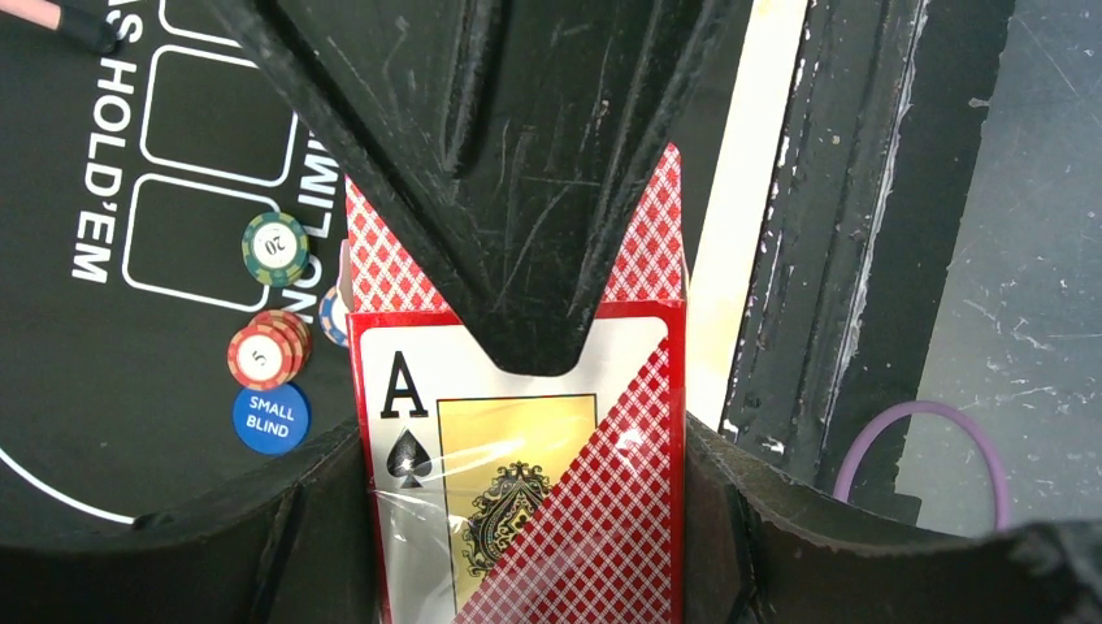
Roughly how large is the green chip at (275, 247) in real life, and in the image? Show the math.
True span ≈ 4.4 cm
Opposite edges: (275, 212), (275, 286)
Span in the image = 286 − 212 = 74 px
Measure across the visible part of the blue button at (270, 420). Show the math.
True span ≈ 4.9 cm
Opposite edges: (234, 425), (309, 415)
Span in the image = √((309 − 234)² + (425 − 415)²) = 76 px
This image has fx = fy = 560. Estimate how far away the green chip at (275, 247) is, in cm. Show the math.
Depth = focal length × true span ÷ span in the image = 560 × 4.4 ÷ 74 = 33.3 cm
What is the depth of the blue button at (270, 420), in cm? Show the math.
Depth = focal length × true span ÷ span in the image = 560 × 4.9 ÷ 76 = 36.1 cm
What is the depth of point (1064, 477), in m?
0.333
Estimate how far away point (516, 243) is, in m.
0.072
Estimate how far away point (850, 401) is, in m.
0.335
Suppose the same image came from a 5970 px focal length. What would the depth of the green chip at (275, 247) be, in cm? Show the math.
Depth = focal length × true span ÷ span in the image = 5970 × 4.4 ÷ 74 = 355.0 cm
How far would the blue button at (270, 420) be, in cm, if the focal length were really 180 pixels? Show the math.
Depth = focal length × true span ÷ span in the image = 180 × 4.9 ÷ 76 = 11.6 cm
